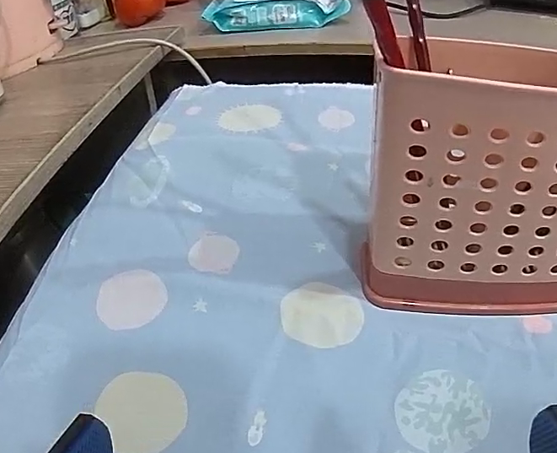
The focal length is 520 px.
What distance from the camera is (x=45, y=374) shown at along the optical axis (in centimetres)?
28.2

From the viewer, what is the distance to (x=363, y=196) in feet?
1.267

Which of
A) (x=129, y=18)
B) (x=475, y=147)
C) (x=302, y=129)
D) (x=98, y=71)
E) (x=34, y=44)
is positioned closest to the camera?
(x=475, y=147)

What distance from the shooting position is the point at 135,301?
31.9 cm

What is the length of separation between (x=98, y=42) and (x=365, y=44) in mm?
356

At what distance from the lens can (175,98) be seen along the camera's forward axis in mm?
558

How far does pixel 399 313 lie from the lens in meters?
0.298

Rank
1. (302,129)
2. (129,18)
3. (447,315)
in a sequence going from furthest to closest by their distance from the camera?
1. (129,18)
2. (302,129)
3. (447,315)

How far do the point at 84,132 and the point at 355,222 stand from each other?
0.266m

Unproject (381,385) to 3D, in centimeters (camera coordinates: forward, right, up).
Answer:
(26.1, 5.4, -8.4)

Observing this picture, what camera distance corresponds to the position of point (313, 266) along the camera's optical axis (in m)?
0.332

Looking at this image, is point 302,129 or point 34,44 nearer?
point 302,129

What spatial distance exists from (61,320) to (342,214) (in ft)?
0.683

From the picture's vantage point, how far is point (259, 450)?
0.782 ft

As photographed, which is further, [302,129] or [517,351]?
[302,129]

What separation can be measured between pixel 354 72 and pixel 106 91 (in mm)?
319

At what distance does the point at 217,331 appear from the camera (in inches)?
11.67

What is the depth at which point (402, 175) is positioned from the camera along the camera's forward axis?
25.2cm

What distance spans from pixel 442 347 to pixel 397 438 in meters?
0.063

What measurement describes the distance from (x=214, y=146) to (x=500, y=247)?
272 mm

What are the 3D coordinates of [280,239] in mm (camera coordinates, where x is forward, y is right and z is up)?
(353, 1, -9)

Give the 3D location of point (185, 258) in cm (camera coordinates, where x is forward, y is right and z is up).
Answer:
(34.5, -6.3, -2.1)

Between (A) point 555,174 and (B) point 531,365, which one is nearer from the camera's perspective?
(A) point 555,174
